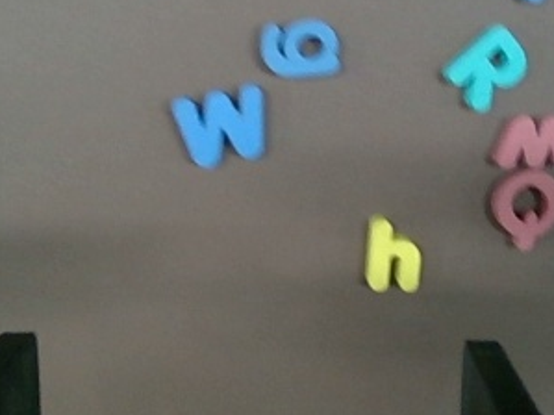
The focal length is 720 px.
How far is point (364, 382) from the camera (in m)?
0.35
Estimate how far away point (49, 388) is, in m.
0.33
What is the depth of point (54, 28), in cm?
30.4
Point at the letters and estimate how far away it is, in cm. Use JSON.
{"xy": [393, 252], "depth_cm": 33.1}
